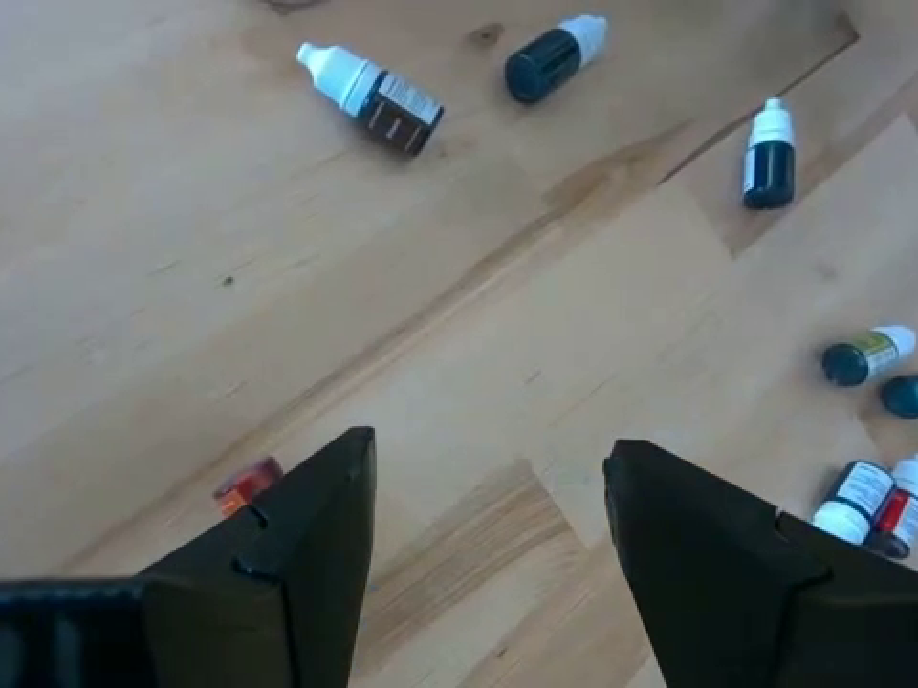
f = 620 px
How far is the white cap at x=773, y=121 displaced sideways from the gripper fingers? A rough figure will do.
Answer:
Right 13 cm
I want to know the distance between the gripper fingertips and the small dark bottle at x=769, y=174. A rough figure will do.
Answer:
21 cm
How far ahead along the tool axis is the white cap at x=773, y=121 from the TCP? A rough figure will do.
Answer:
18 cm
Looking at the wrist feed, should the fingers be moved up or down to point at the white cap at x=773, y=121?
Answer:
Up
